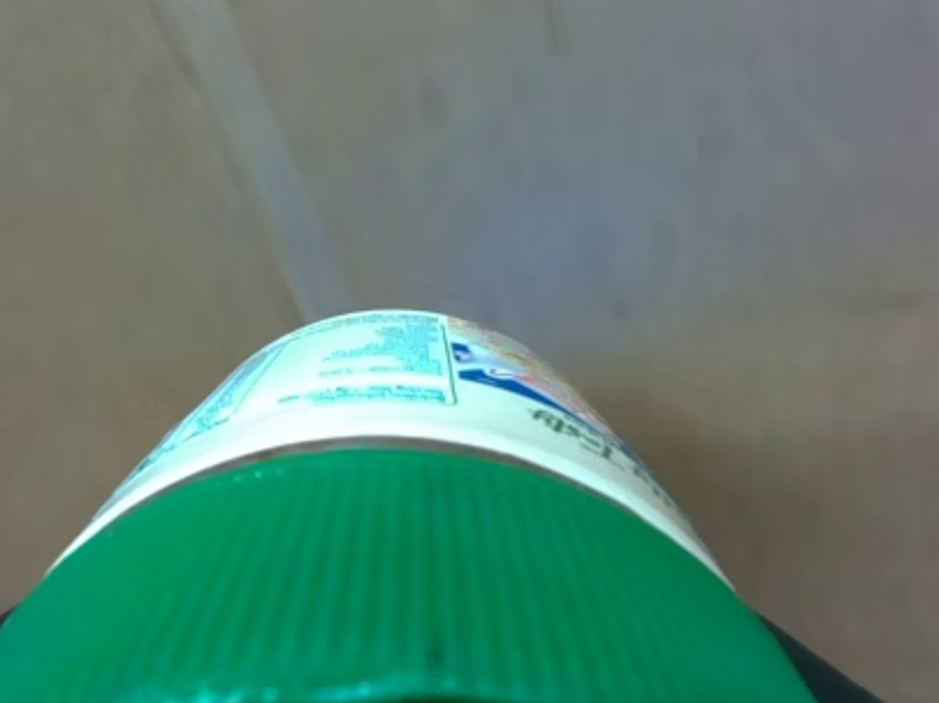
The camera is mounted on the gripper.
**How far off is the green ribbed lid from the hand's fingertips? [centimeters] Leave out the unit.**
4.1

